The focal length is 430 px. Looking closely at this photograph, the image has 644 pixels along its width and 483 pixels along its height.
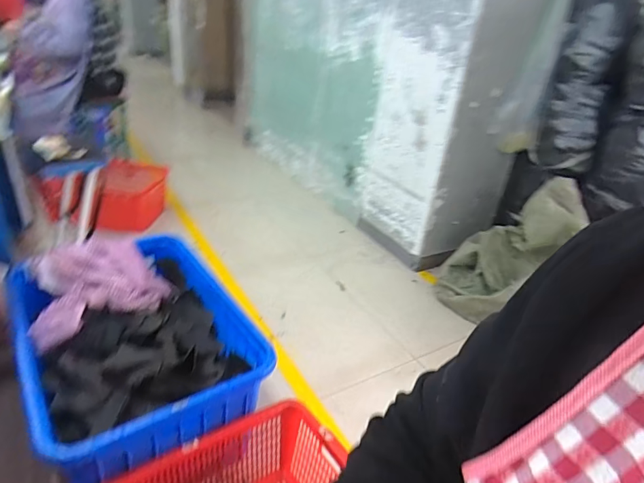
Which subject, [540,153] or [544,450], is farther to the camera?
[540,153]

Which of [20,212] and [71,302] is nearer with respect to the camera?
[71,302]

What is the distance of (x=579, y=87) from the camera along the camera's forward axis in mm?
1871

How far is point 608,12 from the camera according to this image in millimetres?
1790

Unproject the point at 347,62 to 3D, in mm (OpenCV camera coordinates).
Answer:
(144, -1016, 2413)

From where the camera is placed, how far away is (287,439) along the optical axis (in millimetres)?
1135

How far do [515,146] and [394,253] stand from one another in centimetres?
77.7

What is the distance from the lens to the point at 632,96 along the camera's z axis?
1.878 metres

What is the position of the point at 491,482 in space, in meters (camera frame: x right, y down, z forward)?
(0.086, 0.123, 0.217)

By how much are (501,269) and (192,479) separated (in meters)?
1.304

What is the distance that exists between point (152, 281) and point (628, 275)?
1.388 metres

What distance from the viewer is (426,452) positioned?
12.83 inches

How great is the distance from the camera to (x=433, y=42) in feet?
5.792

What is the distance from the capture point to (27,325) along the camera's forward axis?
1.120 m

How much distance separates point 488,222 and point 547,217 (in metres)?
0.727

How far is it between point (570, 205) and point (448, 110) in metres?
0.644

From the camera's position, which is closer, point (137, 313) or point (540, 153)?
point (137, 313)

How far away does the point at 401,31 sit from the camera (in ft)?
6.239

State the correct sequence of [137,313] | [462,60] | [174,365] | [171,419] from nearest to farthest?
[171,419] → [174,365] → [137,313] → [462,60]

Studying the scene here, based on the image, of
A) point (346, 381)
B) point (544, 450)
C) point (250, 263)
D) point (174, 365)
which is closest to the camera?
point (544, 450)

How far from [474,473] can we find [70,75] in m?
2.883

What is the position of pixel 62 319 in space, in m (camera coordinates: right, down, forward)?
(-0.707, 0.212, 1.164)

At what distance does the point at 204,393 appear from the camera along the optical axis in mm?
911
